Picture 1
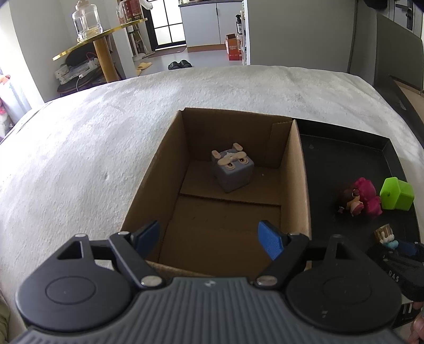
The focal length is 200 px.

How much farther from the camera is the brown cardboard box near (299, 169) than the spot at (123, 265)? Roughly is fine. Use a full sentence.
The depth of the brown cardboard box near (299, 169) exceeds that of the spot at (123, 265) by 4 inches.
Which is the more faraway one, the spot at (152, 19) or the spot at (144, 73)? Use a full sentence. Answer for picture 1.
From the camera's viewpoint, the farther of the spot at (152, 19) and the spot at (144, 73) is the spot at (152, 19).
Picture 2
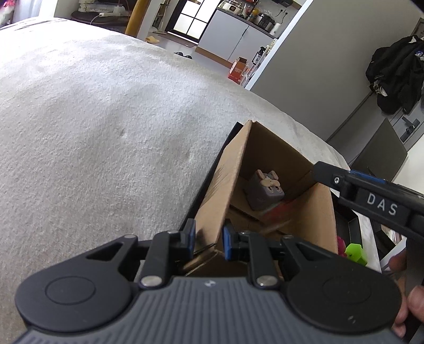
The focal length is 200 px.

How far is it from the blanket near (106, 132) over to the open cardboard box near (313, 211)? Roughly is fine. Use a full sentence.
As the crow flies, the blanket near (106, 132) to the open cardboard box near (313, 211) is 13 inches.
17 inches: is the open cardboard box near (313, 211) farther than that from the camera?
No
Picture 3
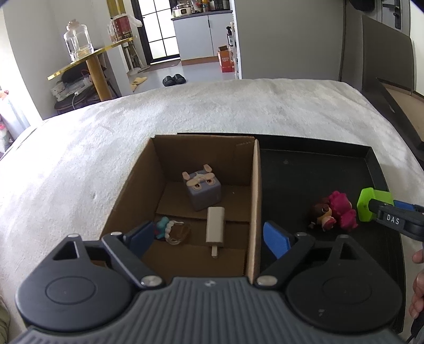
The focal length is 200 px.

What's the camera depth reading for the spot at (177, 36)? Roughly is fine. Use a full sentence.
From the look of it, the spot at (177, 36) is 87 inches from the camera.
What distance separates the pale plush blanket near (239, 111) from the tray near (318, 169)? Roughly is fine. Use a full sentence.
Between the pale plush blanket near (239, 111) and the tray near (318, 169), the distance is 11 inches.
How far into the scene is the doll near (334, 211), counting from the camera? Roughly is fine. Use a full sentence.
In camera coordinates, the doll near (334, 211) has a depth of 9 inches.
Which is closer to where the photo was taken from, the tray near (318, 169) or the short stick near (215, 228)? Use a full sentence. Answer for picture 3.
When the tray near (318, 169) and the short stick near (215, 228) are compared by distance to the camera, the closer is the short stick.
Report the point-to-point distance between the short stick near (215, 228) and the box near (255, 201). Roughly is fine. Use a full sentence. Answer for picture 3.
The 3D distance between the short stick near (215, 228) and the box near (255, 201) comes to 3 inches.
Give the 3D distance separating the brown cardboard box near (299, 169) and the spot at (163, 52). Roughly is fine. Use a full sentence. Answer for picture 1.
The direct distance between the brown cardboard box near (299, 169) and the spot at (163, 52) works out to 126 inches.
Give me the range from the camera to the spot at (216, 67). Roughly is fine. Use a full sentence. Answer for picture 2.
The distance between the lens and the spot at (216, 67) is 90 inches.
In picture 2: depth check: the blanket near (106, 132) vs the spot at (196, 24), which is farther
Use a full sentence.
When the blanket near (106, 132) and the spot at (196, 24) are compared by camera distance, the farther is the spot at (196, 24).
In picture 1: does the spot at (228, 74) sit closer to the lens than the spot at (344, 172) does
No
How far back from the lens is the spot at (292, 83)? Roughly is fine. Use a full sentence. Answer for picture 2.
The distance between the camera and the spot at (292, 83) comes out to 56 inches.
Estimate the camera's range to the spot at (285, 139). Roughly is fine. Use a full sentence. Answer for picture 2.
The z-distance from the camera to the spot at (285, 139) is 22 inches.
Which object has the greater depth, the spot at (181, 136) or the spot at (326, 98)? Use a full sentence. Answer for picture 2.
For the spot at (181, 136) versus the spot at (326, 98), the deeper object is the spot at (326, 98).
